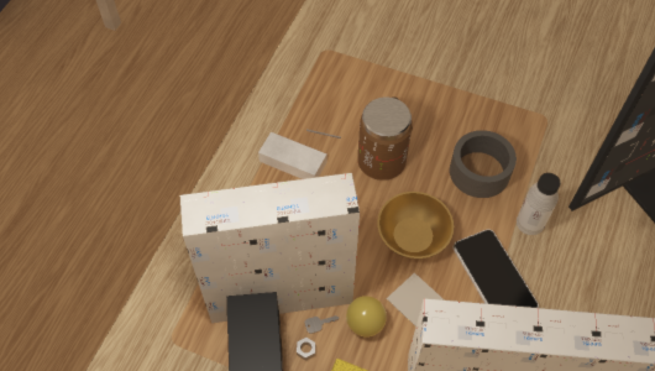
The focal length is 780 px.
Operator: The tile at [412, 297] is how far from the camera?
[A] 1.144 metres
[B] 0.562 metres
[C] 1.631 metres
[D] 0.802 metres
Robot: [A]
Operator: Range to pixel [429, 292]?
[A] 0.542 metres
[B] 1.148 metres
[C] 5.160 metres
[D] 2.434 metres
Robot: [B]
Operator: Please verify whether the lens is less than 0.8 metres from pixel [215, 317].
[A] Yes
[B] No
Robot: [B]
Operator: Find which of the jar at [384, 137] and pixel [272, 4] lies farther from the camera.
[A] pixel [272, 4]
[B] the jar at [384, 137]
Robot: [A]
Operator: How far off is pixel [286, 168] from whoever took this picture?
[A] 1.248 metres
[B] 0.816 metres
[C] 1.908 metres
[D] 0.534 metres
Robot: [A]
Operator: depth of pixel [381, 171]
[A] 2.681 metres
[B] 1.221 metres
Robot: [B]
